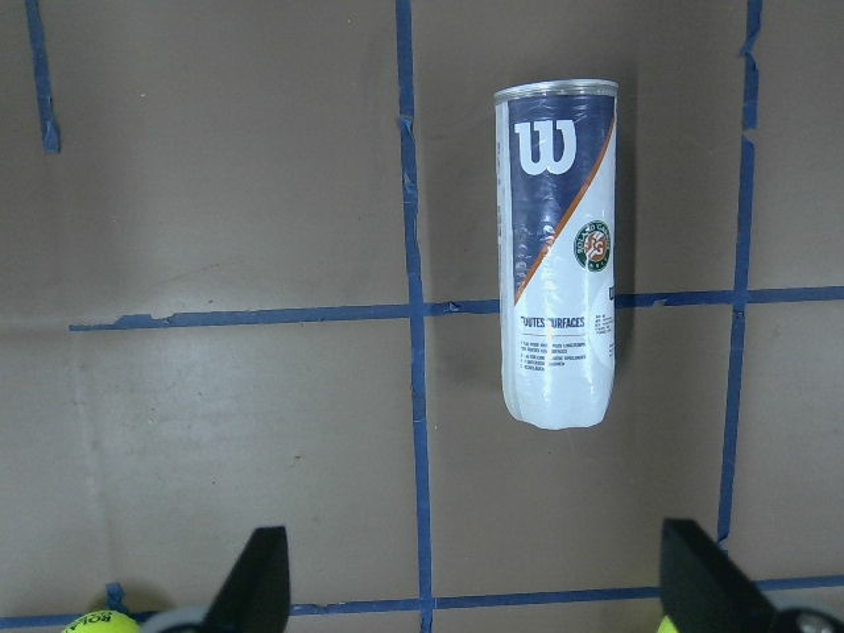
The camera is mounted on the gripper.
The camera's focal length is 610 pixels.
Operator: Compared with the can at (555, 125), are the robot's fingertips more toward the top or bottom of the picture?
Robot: Bottom.
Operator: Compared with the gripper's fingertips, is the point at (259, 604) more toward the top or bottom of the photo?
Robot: Bottom.
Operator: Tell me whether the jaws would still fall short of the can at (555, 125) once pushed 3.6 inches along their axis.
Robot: Yes.
